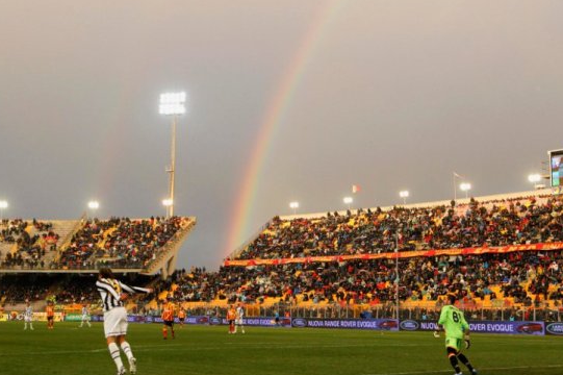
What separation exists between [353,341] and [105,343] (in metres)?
11.4

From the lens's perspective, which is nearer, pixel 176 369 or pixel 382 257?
pixel 176 369

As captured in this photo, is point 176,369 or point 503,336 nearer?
point 176,369

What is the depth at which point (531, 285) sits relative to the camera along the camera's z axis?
191 feet

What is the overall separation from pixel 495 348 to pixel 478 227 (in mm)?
39694

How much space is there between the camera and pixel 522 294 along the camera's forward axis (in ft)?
187

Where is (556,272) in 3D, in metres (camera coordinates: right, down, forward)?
(19.98, 6.17, 58.74)

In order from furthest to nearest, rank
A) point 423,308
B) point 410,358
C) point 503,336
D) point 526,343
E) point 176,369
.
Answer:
1. point 423,308
2. point 503,336
3. point 526,343
4. point 410,358
5. point 176,369

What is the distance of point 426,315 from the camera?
56038 millimetres

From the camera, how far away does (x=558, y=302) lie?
5198 centimetres

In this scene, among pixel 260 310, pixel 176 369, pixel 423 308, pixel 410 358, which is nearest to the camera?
pixel 176 369

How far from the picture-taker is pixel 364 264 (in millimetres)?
75134

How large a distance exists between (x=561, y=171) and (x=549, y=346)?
134 ft

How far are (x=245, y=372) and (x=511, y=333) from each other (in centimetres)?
3367

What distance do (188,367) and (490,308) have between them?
114 ft

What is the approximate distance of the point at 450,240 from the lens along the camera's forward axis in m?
71.1

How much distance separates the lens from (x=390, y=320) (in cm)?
5734

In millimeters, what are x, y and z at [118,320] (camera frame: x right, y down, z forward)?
(-3645, 2961, 18090)

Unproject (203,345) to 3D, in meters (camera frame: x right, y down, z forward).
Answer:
(-3.24, 6.55, 33.69)

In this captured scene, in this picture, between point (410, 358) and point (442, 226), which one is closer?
point (410, 358)

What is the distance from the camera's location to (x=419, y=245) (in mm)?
72905

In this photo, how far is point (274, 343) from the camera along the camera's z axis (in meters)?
35.8

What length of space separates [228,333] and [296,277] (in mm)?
29663
